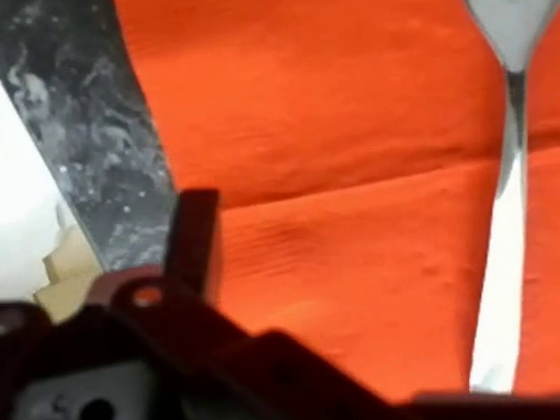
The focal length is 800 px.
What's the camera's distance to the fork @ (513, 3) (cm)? Roughly 16.3 cm.
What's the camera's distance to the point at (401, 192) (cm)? Roughly 19.1 cm.
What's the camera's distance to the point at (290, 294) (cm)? Roughly 20.7 cm.
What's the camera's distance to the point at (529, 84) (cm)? Roughly 17.5 cm.
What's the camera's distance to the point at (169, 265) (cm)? Roughly 12.9 cm.
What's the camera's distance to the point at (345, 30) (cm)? Roughly 16.6 cm.
